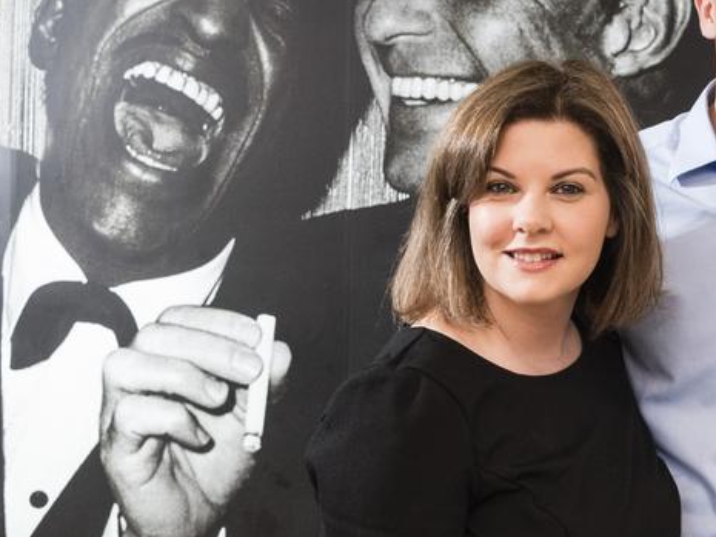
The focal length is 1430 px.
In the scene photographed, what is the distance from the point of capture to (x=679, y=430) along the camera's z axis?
6.39 ft

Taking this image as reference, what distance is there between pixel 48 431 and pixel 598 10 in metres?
1.51

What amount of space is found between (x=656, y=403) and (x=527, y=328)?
384 millimetres

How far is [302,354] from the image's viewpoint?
3146mm

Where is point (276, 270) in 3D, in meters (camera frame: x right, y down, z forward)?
(-0.17, 0.00, 3.14)

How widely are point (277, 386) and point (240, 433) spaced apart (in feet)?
0.42

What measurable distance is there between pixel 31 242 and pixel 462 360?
1.69m

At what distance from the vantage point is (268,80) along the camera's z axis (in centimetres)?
312

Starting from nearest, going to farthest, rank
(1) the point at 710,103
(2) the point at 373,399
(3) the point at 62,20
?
(2) the point at 373,399
(1) the point at 710,103
(3) the point at 62,20

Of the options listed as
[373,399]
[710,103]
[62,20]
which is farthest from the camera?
[62,20]

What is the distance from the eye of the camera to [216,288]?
3.12m

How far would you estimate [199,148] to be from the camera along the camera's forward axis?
311cm

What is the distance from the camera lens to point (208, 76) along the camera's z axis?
3106 mm

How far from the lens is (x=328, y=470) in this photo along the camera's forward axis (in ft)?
5.08

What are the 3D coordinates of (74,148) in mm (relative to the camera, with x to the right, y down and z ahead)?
(-590, -249, 3090)

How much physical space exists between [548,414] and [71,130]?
1729 millimetres

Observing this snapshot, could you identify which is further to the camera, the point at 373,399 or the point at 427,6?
the point at 427,6

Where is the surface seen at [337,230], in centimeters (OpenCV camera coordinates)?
(-4, -8, 315)

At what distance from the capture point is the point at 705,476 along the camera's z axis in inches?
76.0

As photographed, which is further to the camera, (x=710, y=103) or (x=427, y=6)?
(x=427, y=6)

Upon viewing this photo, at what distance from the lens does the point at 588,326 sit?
1.81 m

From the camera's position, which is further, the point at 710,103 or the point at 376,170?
the point at 376,170

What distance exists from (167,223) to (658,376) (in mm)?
1423
